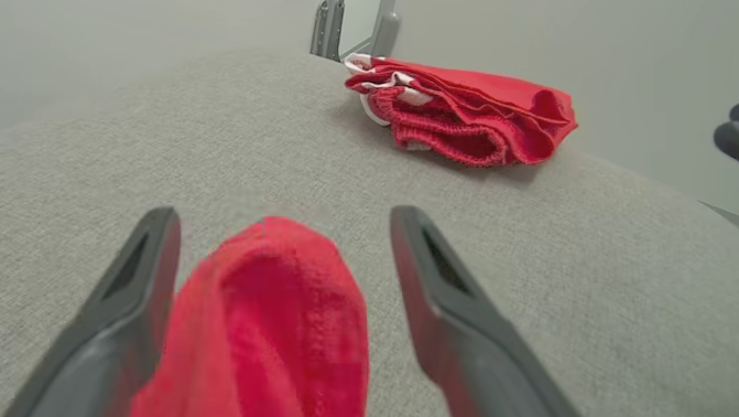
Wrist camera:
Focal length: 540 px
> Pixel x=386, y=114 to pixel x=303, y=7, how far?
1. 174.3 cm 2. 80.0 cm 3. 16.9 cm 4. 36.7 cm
2
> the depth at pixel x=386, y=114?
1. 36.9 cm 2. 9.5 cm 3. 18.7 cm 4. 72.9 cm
1
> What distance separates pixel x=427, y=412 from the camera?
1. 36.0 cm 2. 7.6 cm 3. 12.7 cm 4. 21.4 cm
4
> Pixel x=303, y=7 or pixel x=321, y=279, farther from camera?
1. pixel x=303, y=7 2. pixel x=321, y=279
1
